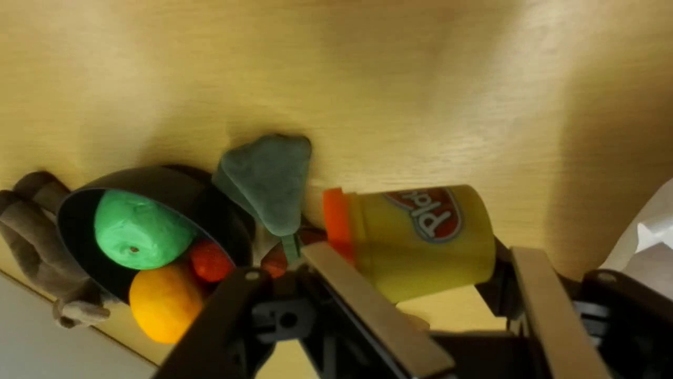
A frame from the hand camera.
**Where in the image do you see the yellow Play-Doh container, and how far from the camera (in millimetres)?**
x=416, y=239, 131 mm

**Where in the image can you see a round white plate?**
not in this picture

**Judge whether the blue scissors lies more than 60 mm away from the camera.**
blue scissors not visible

